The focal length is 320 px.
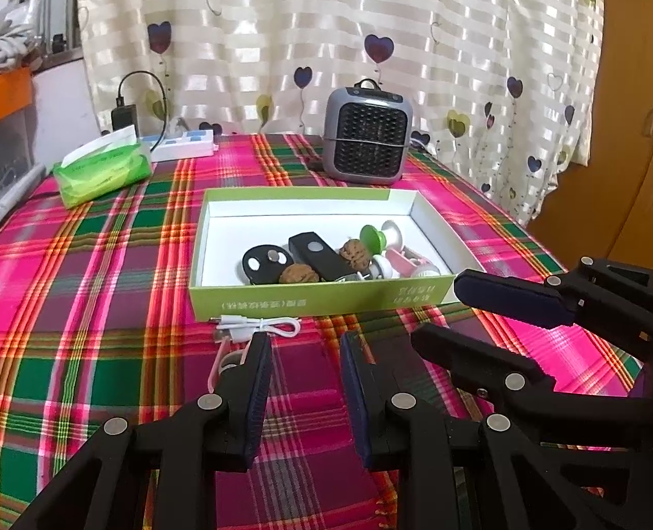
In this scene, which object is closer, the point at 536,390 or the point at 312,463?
the point at 536,390

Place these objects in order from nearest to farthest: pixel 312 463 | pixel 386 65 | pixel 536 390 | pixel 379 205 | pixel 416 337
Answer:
1. pixel 536 390
2. pixel 416 337
3. pixel 312 463
4. pixel 379 205
5. pixel 386 65

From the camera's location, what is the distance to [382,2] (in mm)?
459

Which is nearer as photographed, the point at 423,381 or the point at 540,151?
the point at 423,381

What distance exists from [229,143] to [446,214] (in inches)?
15.15

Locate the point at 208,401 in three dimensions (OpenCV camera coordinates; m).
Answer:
(-0.031, 0.037, 0.075)

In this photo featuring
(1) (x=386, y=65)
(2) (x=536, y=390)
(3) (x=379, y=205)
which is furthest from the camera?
(1) (x=386, y=65)

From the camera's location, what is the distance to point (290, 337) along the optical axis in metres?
0.22

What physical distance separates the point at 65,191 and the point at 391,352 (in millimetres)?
406

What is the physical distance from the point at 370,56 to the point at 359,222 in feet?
1.46

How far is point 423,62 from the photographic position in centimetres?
53.5

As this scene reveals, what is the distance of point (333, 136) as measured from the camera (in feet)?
1.27

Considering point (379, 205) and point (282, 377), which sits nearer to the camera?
point (282, 377)

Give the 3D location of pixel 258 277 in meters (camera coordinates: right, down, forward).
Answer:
(-0.051, 0.009, 0.231)

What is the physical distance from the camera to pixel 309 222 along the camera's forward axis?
332 mm

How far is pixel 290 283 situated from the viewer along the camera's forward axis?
8.94 inches

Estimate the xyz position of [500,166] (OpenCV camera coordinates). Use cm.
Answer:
(55.4, -30.6, 85.5)

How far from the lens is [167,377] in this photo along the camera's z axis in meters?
0.17

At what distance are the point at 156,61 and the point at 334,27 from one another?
1.101ft

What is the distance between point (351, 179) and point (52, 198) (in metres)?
0.43

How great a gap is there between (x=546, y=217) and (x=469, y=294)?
101.1 cm

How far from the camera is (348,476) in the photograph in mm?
146

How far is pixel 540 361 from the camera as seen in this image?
8.67 inches
